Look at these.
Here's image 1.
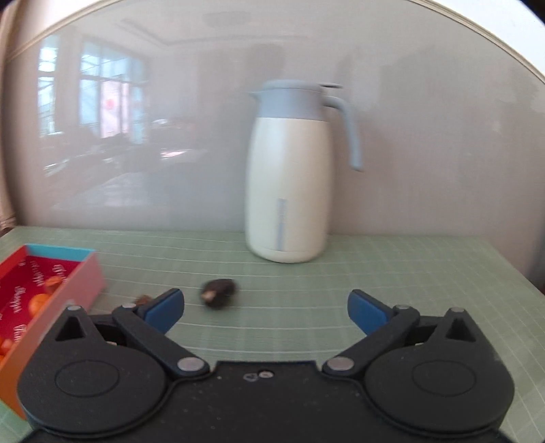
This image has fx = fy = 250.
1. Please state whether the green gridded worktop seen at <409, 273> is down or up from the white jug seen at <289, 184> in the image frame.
down
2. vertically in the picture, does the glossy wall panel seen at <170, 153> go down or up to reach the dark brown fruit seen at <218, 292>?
down
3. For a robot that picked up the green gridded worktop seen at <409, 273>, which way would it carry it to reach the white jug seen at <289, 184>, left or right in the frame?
left
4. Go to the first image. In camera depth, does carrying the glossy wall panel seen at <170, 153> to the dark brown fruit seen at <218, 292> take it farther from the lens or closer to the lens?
closer
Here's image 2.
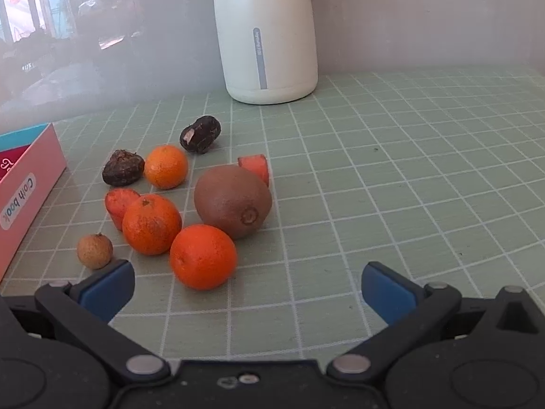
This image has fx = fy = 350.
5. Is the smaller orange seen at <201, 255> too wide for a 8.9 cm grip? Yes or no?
no
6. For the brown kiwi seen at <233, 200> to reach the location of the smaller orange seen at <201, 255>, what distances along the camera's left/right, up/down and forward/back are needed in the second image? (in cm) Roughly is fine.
2 cm to the left, 3 cm down, 3 cm back
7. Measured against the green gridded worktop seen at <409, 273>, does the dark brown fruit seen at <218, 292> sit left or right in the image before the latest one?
left
